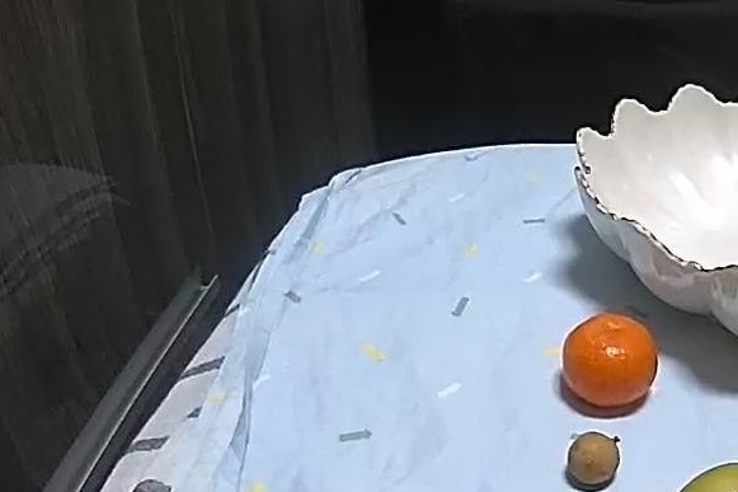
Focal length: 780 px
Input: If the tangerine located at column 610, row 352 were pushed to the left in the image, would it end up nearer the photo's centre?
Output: Yes
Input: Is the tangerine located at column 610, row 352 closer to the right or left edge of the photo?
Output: Right
